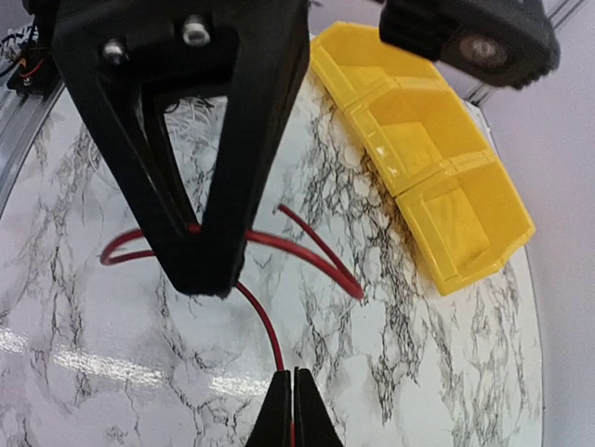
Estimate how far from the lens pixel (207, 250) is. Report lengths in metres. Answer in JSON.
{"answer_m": 0.076}

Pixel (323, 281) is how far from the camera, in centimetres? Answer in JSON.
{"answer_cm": 29.7}

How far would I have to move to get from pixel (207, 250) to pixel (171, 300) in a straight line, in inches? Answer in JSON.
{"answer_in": 7.6}

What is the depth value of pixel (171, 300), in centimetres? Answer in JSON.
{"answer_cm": 24.4}

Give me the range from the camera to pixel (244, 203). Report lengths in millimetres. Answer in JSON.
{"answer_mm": 73}

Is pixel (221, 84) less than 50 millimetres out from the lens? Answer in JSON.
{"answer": false}

